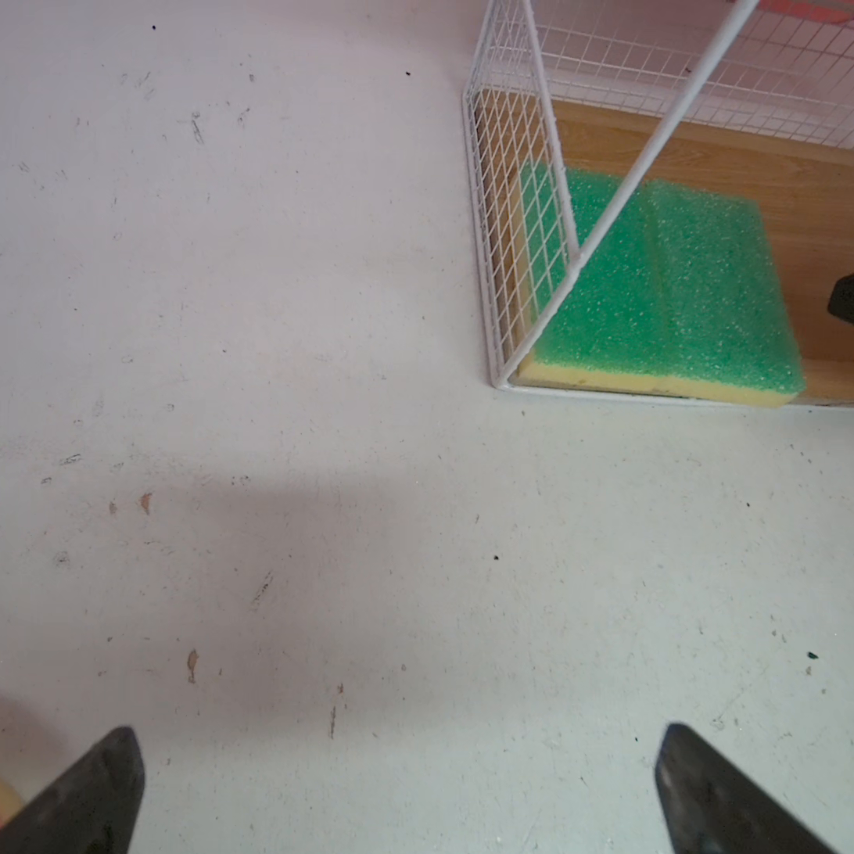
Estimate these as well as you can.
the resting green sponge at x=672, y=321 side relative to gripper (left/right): Right.
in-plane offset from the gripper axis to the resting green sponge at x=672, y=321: 0.14m right, then 0.03m up.
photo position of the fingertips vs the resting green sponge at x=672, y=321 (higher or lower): Lower.
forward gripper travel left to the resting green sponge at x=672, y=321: 0.20m.
